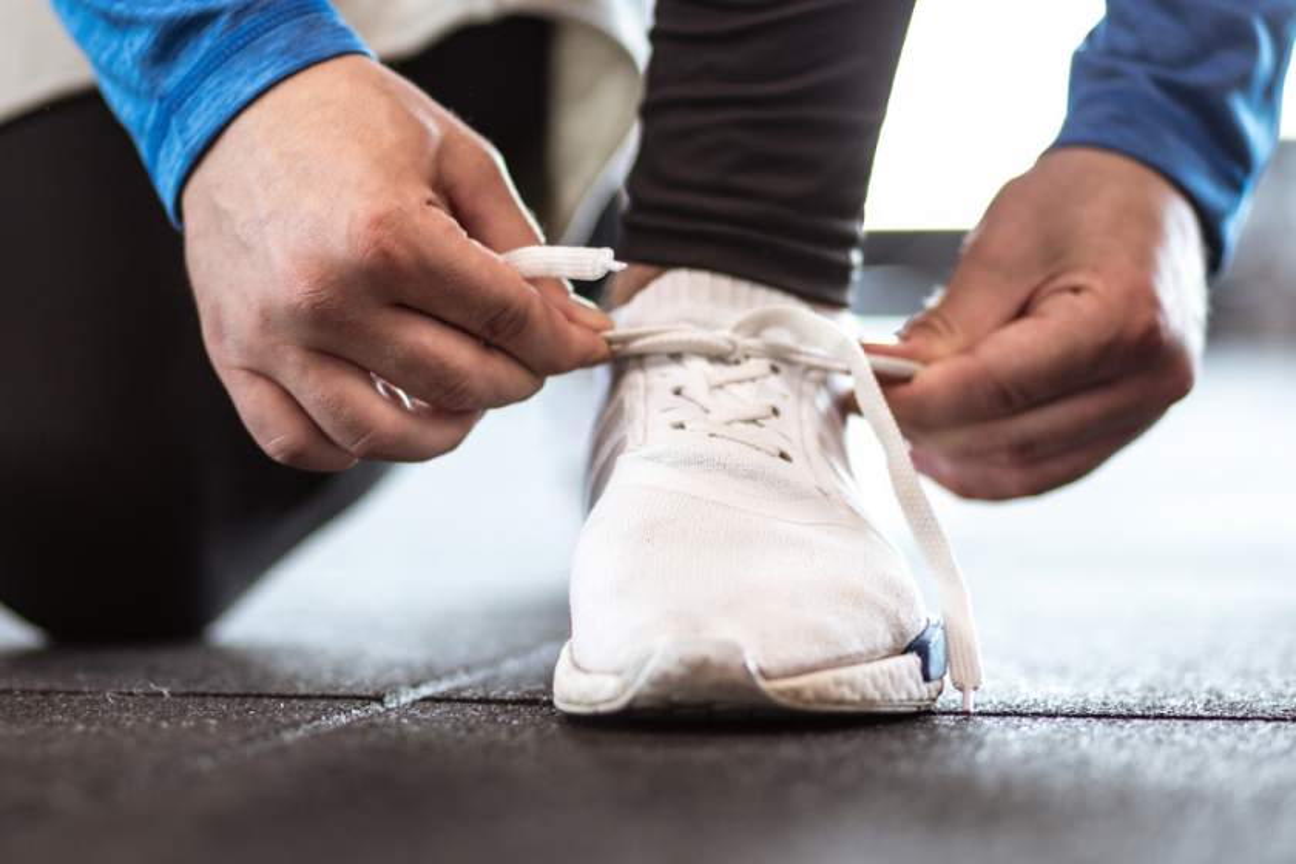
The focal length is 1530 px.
Between the rubber outsole at pixel x=749, y=688 and the white sneaker at pixel x=747, y=523, which is nearer the lens?
=> rubber outsole
Does the white sneaker at pixel x=747, y=523 fit in 80 mm of space side to side? Reply YES or NO.
=> NO
Estimate, in the real 3D scene, the distance from the white sneaker at pixel x=747, y=523 to the rubber outsole at pixel x=749, y=688. Use mm. Roughly is fine. Digits only.
=> 72
